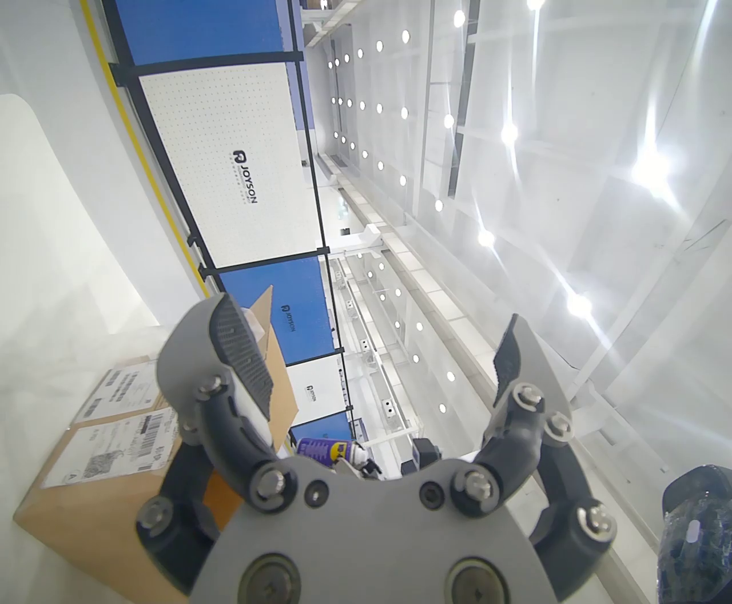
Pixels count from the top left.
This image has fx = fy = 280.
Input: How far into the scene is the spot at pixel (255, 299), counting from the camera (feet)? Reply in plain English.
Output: Measured from the camera, the spot at pixel (255, 299) is 9.1 ft away.
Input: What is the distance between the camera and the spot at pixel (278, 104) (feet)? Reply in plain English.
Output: The distance from the camera to the spot at pixel (278, 104) comes out to 6.1 ft.
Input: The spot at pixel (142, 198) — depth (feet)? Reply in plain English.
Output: The spot at pixel (142, 198) sits 5.6 ft from the camera.
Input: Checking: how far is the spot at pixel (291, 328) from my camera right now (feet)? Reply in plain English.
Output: From the viewpoint of this photo, the spot at pixel (291, 328) is 10.3 ft away.
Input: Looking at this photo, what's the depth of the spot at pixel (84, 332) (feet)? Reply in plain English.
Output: The distance from the camera to the spot at pixel (84, 332) is 1.1 ft.
